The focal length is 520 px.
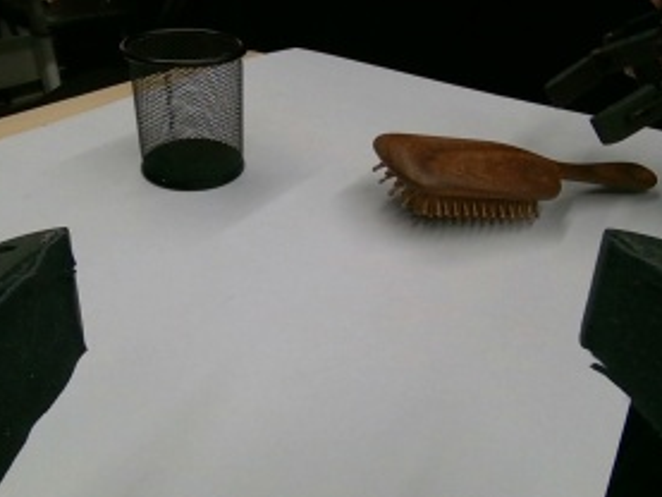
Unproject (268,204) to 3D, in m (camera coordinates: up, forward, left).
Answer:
(0.033, 0.381, 0.046)

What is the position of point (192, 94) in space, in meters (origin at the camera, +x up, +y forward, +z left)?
(0.105, 0.348, 0.095)

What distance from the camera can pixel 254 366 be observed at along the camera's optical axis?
254mm

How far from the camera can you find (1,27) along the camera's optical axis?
178.6 centimetres

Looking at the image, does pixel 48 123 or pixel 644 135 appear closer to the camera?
pixel 48 123

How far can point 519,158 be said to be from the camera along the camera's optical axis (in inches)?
14.80

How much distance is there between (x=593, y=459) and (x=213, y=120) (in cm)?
30.2

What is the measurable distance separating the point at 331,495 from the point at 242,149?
279mm

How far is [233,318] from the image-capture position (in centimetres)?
28.0

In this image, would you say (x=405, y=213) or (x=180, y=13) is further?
(x=180, y=13)

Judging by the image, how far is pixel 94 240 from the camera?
32.8 centimetres

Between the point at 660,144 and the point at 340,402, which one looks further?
the point at 660,144

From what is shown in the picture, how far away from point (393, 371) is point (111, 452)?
134 millimetres

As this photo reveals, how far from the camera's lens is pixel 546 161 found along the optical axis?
1.273ft

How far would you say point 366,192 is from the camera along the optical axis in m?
0.409

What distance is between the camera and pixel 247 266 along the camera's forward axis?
12.56 inches

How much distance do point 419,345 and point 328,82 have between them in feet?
1.418
